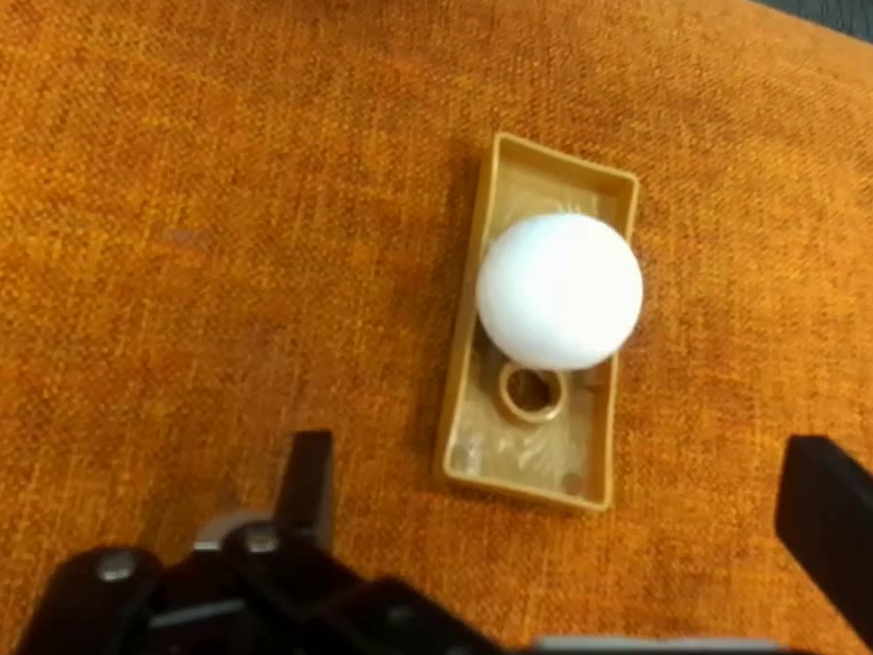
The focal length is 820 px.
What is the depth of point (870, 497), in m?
0.132
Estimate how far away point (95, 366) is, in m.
0.175
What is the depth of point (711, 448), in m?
0.211
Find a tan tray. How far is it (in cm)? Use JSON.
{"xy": [530, 449], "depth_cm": 19.5}
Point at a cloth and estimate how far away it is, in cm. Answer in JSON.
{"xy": [83, 176], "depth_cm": 18.4}
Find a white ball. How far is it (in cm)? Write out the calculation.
Pixel: (560, 276)
Opposite edges: (476, 292), (642, 292)
Span in the image = 642 − 476 = 166 px
Actual span ≈ 3.7 cm
Distance from the camera = focal length × actual span ÷ span in the image = 820 × 3.7 ÷ 166 = 18.3 cm
